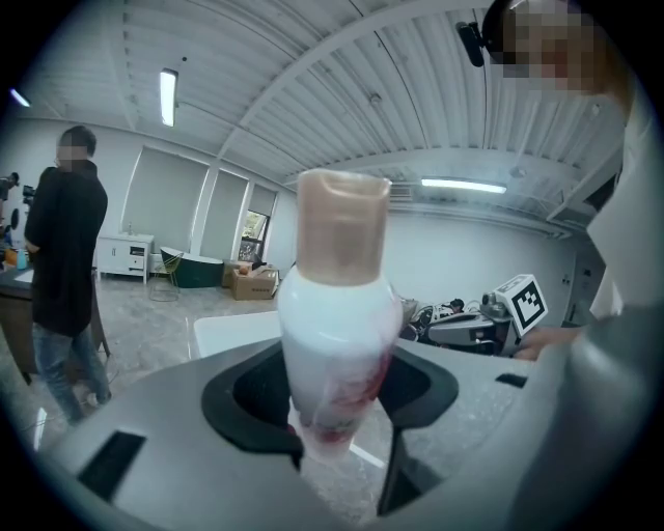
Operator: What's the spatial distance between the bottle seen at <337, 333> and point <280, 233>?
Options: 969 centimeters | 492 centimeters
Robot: 492 centimeters
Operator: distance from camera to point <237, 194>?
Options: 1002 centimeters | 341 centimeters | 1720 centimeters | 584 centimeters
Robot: 341 centimeters
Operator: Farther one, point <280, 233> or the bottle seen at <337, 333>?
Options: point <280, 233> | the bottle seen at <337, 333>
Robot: point <280, 233>
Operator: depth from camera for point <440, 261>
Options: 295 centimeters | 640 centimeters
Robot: 295 centimeters
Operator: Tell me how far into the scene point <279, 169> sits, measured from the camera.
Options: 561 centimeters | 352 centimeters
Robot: 352 centimeters
